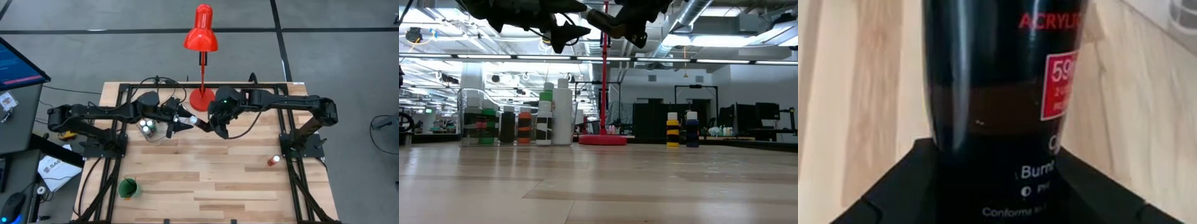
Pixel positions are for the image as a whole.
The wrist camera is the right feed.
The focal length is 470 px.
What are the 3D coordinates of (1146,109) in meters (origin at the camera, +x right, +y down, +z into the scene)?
(0.102, -0.002, 0.340)

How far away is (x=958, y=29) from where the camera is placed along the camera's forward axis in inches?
3.12

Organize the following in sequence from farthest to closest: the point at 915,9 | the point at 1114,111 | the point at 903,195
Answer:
1. the point at 915,9
2. the point at 1114,111
3. the point at 903,195

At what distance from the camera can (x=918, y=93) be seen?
0.391 metres

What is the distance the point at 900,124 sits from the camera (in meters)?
0.386

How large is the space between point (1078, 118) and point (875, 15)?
212 mm

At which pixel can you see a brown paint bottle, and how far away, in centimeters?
[1005, 6], 7.6 centimeters

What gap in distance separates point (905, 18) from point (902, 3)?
17mm

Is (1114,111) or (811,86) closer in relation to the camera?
(1114,111)

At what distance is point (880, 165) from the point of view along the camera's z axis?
378 mm

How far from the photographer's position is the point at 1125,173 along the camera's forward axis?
33.0 cm

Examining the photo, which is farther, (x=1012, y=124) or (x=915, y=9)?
(x=915, y=9)

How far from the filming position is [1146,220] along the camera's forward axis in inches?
2.86

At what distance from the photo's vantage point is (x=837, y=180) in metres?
0.384

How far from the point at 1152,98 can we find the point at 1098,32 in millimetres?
65

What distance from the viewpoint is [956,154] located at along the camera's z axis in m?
0.088

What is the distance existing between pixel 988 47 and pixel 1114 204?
32mm

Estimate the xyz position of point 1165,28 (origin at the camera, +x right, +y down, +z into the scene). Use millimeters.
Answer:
(122, -62, 356)
